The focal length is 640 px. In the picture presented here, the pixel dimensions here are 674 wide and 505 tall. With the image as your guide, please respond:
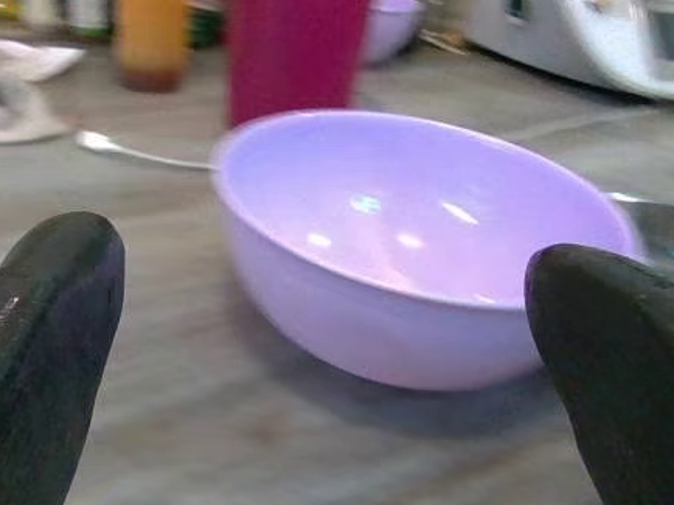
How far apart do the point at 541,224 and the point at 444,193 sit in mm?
43

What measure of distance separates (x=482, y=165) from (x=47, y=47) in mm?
382

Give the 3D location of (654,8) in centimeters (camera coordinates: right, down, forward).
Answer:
(31.2, -24.1, 62.2)

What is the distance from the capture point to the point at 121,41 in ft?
1.426

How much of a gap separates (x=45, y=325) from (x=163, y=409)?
0.137 meters

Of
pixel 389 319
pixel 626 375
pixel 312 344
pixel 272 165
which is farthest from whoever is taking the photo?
pixel 272 165

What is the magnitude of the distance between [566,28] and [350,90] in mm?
316

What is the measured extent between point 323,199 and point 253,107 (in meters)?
0.153

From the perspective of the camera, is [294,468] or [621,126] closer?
[294,468]

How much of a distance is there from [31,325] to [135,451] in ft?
0.422

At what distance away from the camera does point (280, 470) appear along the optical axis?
185mm

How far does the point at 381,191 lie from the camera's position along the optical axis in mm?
274

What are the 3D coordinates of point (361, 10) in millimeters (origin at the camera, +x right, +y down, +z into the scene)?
(14, -147, 372)

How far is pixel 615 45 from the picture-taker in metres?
0.594

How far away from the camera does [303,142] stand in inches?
10.19

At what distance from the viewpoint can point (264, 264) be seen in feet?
0.602

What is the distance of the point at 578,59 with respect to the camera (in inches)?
24.47

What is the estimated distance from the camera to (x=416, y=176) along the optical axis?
0.273 meters

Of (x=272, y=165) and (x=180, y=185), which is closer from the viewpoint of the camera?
(x=272, y=165)

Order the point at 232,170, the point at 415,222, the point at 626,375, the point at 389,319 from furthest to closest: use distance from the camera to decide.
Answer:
the point at 415,222, the point at 232,170, the point at 389,319, the point at 626,375

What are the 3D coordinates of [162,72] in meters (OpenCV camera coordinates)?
(-0.129, -0.133, 0.445)

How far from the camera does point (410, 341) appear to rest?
0.178 meters

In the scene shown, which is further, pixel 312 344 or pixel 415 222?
pixel 415 222
